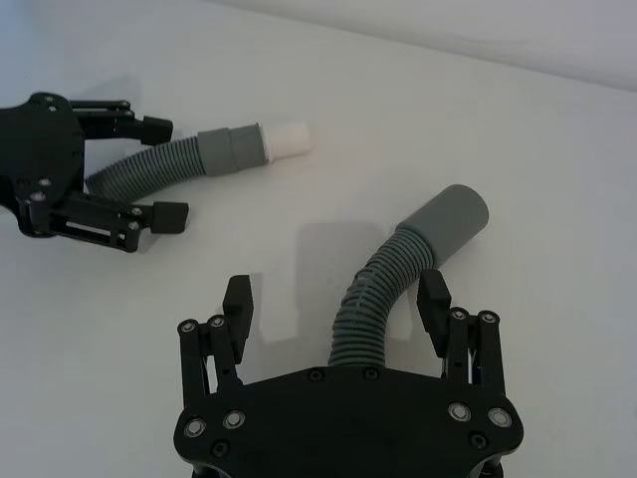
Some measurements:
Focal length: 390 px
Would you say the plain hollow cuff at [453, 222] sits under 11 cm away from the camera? No
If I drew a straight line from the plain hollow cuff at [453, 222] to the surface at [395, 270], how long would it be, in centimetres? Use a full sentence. As the crow flies, the plain hollow cuff at [453, 222] to the surface at [395, 270] is 3.4 cm.
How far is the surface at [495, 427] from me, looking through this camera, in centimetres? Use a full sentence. The depth of the surface at [495, 427] is 9.7 cm.
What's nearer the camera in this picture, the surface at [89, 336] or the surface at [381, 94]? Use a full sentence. Comparing the surface at [89, 336] and the surface at [381, 94], the smaller distance from the camera belongs to the surface at [89, 336].
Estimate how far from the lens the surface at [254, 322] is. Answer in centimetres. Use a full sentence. Seen from the camera, the surface at [254, 322] lies at a depth of 17.4 cm.
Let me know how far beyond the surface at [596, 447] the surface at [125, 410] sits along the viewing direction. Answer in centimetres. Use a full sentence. Depth-wise, the surface at [125, 410] exceeds the surface at [596, 447] by 2.3 cm.
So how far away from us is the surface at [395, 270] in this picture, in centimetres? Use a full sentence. The distance between the camera and the surface at [395, 270] comes out to 16.1 cm.
